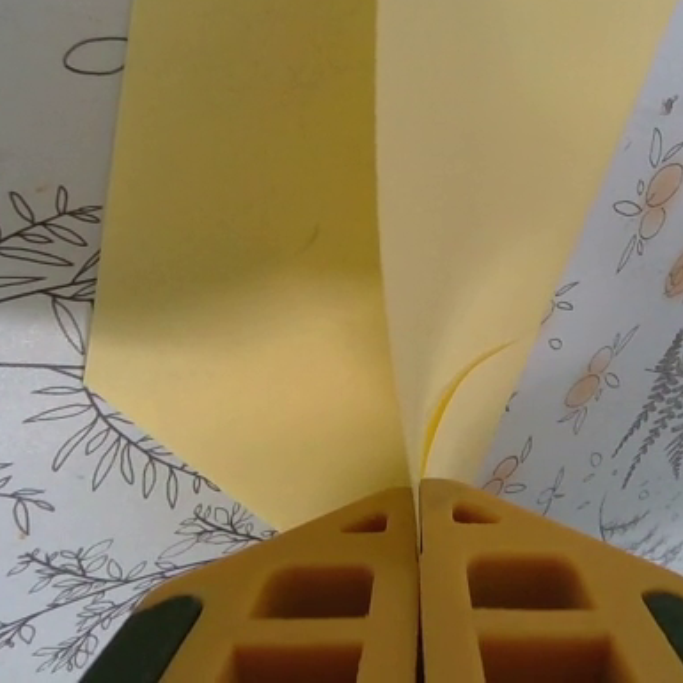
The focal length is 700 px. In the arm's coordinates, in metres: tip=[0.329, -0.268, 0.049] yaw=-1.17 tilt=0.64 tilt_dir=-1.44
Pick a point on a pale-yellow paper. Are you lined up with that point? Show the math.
Pale-yellow paper: at (378, 133)
Spot straight below the gripper: (295, 370)
Offset right in the picture: about 0.019 m
Offset up in the picture: about 0.038 m
Picture right, in the arm's axes = (cos(yaw), sin(yaw)) = (cos(-1.17), sin(-1.17)) = (0.390, -0.921)
Picture up, in the arm's axes = (-sin(yaw), cos(yaw)) = (0.921, 0.390)
Move = offset right * picture right + offset up * picture up = 0.019 * (0.390, -0.921) + 0.038 * (0.921, 0.390) = (0.042, -0.003) m
Goal = tip + move = (0.329, -0.268) + (0.042, -0.003) = (0.371, -0.271) m
Length of the move = sqrt(0.042^2 + (-0.003)^2) = 0.042 m
Lined up (within 0.02 m)? 0.042 >= 0.02, so no
